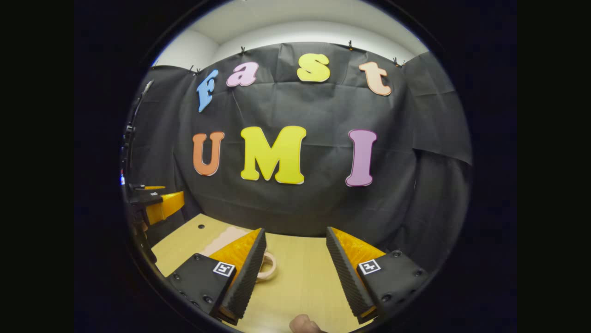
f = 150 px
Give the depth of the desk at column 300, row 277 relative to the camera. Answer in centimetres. 53.9 centimetres.
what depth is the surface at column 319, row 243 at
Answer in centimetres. 80.6 centimetres.
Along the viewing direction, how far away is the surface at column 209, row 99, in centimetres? 78.8 centimetres.
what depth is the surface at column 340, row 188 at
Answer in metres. 0.757 metres.
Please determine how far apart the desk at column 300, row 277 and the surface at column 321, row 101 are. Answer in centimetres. 95.2 centimetres.
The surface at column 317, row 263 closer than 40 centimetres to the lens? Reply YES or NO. NO.
